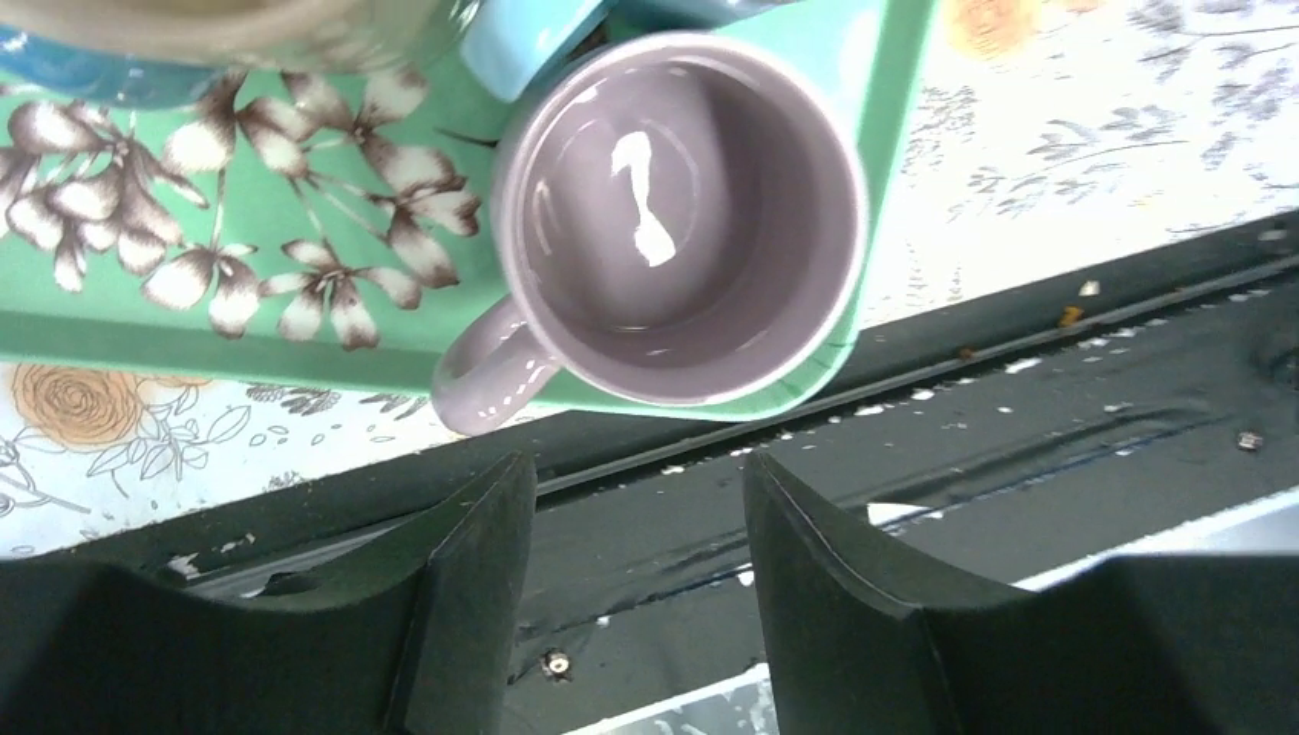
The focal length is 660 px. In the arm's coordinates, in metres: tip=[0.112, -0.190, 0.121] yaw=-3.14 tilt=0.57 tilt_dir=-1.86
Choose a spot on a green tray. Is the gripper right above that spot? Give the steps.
Green tray: at (173, 271)
Going straight down, the gripper lands at: (626, 414)
Gap right in the picture ≈ -0.142 m
Gap up in the picture ≈ 0.027 m
Picture right, in the arm's axes = (cos(yaw), sin(yaw)) = (cos(-3.14), sin(-3.14)) = (-1.000, -0.002)
Picture up, in the arm's axes = (-sin(yaw), cos(yaw)) = (0.002, -1.000)
Move = gap right × picture right + gap up × picture up = -0.142 × (-1.000, -0.002) + 0.027 × (0.002, -1.000) = (0.142, -0.027) m
Goal = tip + move = (0.112, -0.190) + (0.142, -0.027) = (0.254, -0.217) m
Distance to move = √(0.142² + (-0.027)²) = 0.145 m
Lined up (within 0.02 m)? 0.145 ≥ 0.02, so no
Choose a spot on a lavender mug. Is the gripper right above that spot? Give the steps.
Lavender mug: at (679, 179)
Going straight down, the gripper lands at: (626, 414)
Gap right in the picture ≈ 0.029 m
Gap up in the picture ≈ 0.056 m
Picture right, in the arm's axes = (cos(yaw), sin(yaw)) = (cos(-3.14), sin(-3.14)) = (-1.000, -0.002)
Picture up, in the arm's axes = (-sin(yaw), cos(yaw)) = (0.002, -1.000)
Move = gap right × picture right + gap up × picture up = 0.029 × (-1.000, -0.002) + 0.056 × (0.002, -1.000) = (-0.029, -0.056) m
Goal = tip + move = (0.112, -0.190) + (-0.029, -0.056) = (0.083, -0.246) m
Distance to move = √((-0.029)² + (-0.056)²) = 0.063 m
Lined up (within 0.02 m)? 0.063 ≥ 0.02, so no
